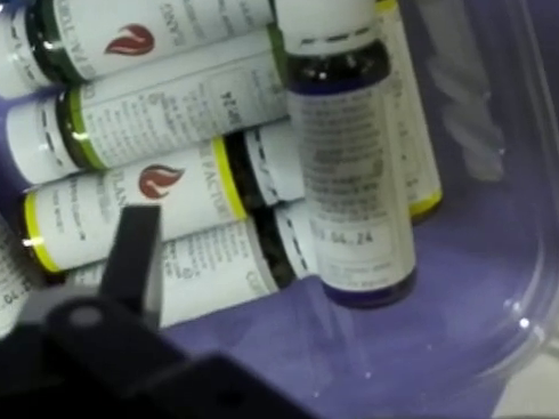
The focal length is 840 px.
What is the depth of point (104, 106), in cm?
20.8
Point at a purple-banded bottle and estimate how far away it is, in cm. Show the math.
Pixel: (350, 166)
Opposite edges: (297, 145), (399, 131)
Size in pixels = √((399 - 297)² + (145 - 131)²) = 103 px
True size ≈ 2.4 cm
Distance from the camera = focal length × true size / size in pixels = 840 × 2.4 / 103 = 19.6 cm
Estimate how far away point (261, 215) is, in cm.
22.7
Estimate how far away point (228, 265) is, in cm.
22.3
